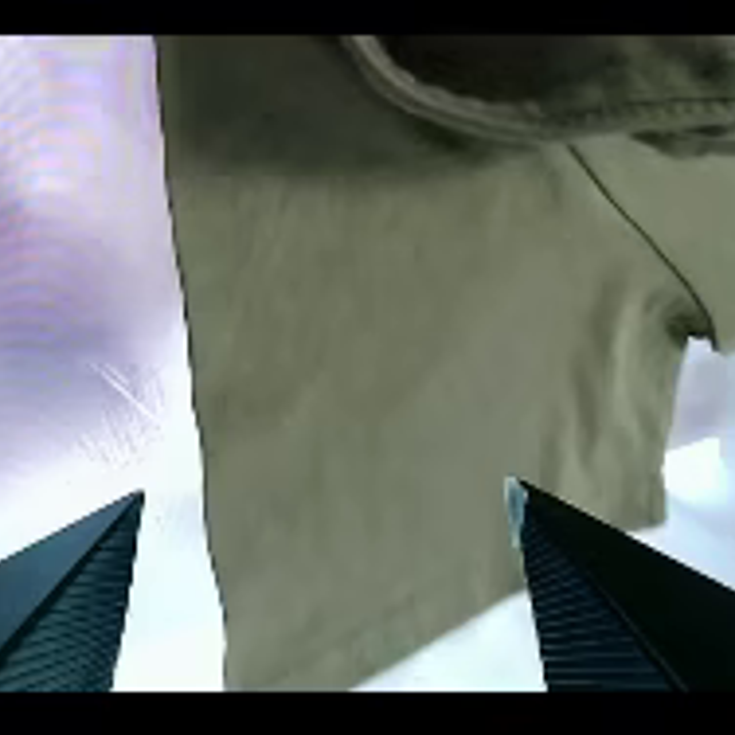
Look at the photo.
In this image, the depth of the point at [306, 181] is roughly 23.7 centimeters.
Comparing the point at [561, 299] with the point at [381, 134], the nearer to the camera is the point at [381, 134].
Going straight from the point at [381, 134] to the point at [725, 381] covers 21.3 centimeters.
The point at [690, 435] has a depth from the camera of 38.5 centimeters.
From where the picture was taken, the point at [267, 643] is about 28.0 centimeters away.
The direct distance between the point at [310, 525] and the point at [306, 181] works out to 10.1 centimeters.
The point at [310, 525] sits 27.6 centimeters from the camera.
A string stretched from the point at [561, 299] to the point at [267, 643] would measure 14.3 centimeters.
